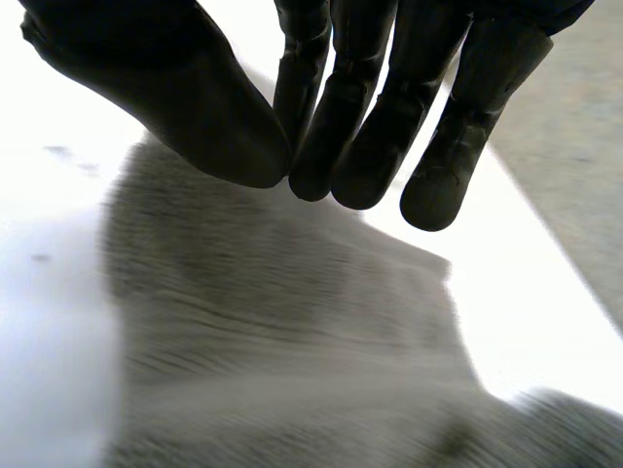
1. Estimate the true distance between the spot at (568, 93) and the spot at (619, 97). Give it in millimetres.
Around 75 millimetres.
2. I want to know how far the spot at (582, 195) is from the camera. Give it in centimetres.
Around 60.6 centimetres.
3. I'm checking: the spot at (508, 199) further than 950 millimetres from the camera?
No.
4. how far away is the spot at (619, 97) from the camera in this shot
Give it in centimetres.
Around 58.8 centimetres.
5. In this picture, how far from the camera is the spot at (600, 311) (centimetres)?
Around 54.0 centimetres.
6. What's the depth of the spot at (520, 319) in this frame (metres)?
Around 0.356 metres.
